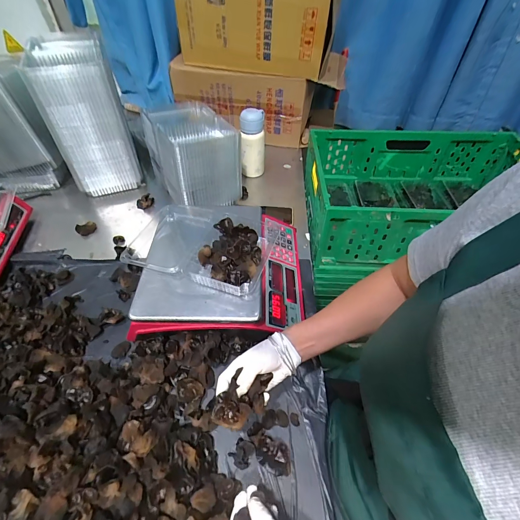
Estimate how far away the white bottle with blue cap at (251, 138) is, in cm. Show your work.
Endpoints: (252, 108), (251, 178)
Real span ≈ 20.7 cm
Apparent span = √((252 - 251)² + (178 - 108)²) = 70 px
Focal length ≈ 300 px
Depth = focal length × real span / apparent span = 300 × 20.7 / 70 = 88.7 cm
